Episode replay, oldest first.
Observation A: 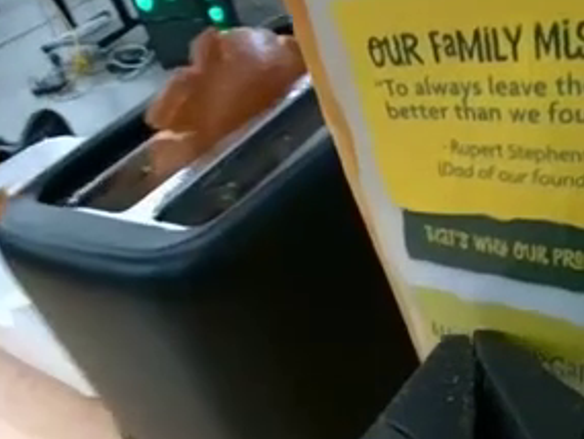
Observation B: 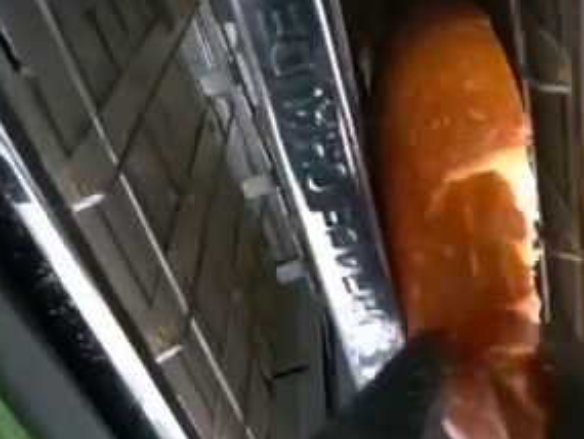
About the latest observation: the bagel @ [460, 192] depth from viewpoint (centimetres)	10
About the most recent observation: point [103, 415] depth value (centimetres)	11
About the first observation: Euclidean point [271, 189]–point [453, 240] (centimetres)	11
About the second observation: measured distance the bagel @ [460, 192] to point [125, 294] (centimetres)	5
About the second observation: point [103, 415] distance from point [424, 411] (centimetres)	6
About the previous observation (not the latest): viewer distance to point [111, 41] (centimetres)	466
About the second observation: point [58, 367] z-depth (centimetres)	11
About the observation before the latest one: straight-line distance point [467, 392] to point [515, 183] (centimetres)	3
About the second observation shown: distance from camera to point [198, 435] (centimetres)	12
